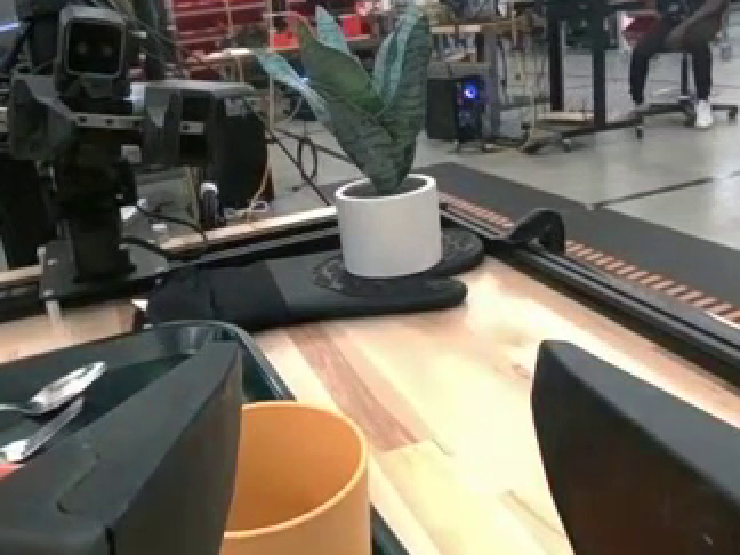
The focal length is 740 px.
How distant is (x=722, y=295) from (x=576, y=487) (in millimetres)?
3183

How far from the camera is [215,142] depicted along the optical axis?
0.569m

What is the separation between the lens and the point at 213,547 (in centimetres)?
9.0

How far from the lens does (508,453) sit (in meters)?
0.437

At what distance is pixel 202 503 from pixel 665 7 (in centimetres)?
638.4

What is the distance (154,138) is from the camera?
1.790ft

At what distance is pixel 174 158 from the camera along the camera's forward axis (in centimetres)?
56.3

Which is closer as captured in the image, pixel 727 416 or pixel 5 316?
pixel 727 416

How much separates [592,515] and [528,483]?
0.338 metres

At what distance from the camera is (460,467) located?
429mm

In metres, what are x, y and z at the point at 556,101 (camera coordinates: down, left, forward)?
(-1.384, -1.448, 5.849)

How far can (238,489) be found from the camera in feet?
0.982

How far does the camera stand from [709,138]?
17.483 feet

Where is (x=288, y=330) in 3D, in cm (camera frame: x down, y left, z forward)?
(4.4, 7.0, 62.7)

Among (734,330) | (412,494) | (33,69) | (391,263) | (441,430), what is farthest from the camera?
(391,263)

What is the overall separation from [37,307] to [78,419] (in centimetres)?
28.0

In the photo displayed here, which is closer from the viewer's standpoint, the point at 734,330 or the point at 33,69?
the point at 734,330

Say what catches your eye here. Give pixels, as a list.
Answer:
- cup [284,521]
